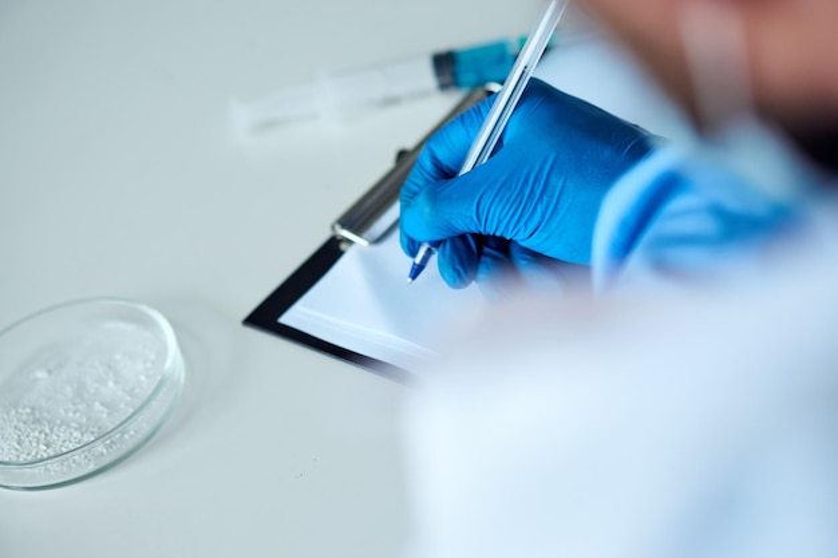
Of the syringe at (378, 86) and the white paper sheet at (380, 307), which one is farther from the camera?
The syringe lies farther out.
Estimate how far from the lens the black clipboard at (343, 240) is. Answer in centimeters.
It's roughly 66.6 centimeters from the lens.
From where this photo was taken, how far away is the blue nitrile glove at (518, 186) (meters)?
Estimated at 0.605 meters.
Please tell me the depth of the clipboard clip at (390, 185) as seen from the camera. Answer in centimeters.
Somewhere near 68.5 centimeters.
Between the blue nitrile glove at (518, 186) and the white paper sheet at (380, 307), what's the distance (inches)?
I get 3.2 inches.
